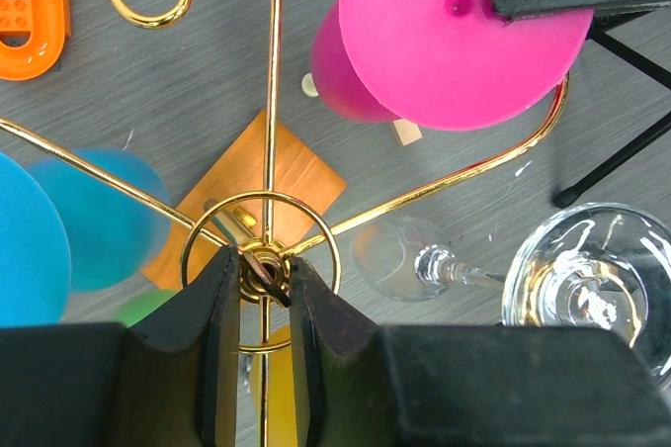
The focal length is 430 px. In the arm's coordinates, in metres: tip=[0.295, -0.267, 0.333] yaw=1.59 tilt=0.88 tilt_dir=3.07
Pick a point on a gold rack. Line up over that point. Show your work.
Gold rack: at (269, 249)
Where the gripper would land: (266, 262)
Gap right in the picture ≈ 0.001 m
Gap up in the picture ≈ 0.004 m
Picture right, in the arm's axes = (cos(yaw), sin(yaw)) = (cos(1.59), sin(1.59)) = (-0.019, 1.000)
Picture up, in the arm's axes = (-sin(yaw), cos(yaw)) = (-1.000, -0.019)
Move = gap right · picture right + gap up · picture up = 0.001 · (-0.019, 1.000) + 0.004 · (-1.000, -0.019) = (-0.004, 0.001) m
Target = tip + move = (0.295, -0.267) + (-0.004, 0.001) = (0.291, -0.266) m
Distance to move = √((-0.004)² + 0.001²) = 0.004 m
Lined up to begin with (within 0.02 m)? 0.004 < 0.02, so yes
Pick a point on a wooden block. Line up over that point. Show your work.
Wooden block: at (306, 179)
Where the gripper would land: (266, 262)
Gap right in the picture ≈ 0.068 m
Gap up in the picture ≈ 0.052 m
Picture right, in the arm's axes = (cos(yaw), sin(yaw)) = (cos(1.59), sin(1.59)) = (-0.019, 1.000)
Picture up, in the arm's axes = (-sin(yaw), cos(yaw)) = (-1.000, -0.019)
Move = gap right · picture right + gap up · picture up = 0.068 · (-0.019, 1.000) + 0.052 · (-1.000, -0.019) = (-0.053, 0.067) m
Target = tip + move = (0.295, -0.267) + (-0.053, 0.067) = (0.242, -0.200) m
Distance to move = √((-0.053)² + 0.067²) = 0.085 m
Lined up to begin with (within 0.02 m)? 0.085 ≥ 0.02, so no
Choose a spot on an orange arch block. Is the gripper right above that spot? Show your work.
Orange arch block: at (34, 16)
Where the gripper would land: (266, 262)
Gap right in the picture ≈ -0.205 m
Gap up in the picture ≈ 0.210 m
Picture right, in the arm's axes = (cos(yaw), sin(yaw)) = (cos(1.59), sin(1.59)) = (-0.019, 1.000)
Picture up, in the arm's axes = (-sin(yaw), cos(yaw)) = (-1.000, -0.019)
Move = gap right · picture right + gap up · picture up = -0.205 · (-0.019, 1.000) + 0.210 · (-1.000, -0.019) = (-0.206, -0.209) m
Target = tip + move = (0.295, -0.267) + (-0.206, -0.209) = (0.089, -0.476) m
Distance to move = √((-0.206)² + (-0.209)²) = 0.293 m
Lined up (within 0.02 m)? 0.293 ≥ 0.02, so no
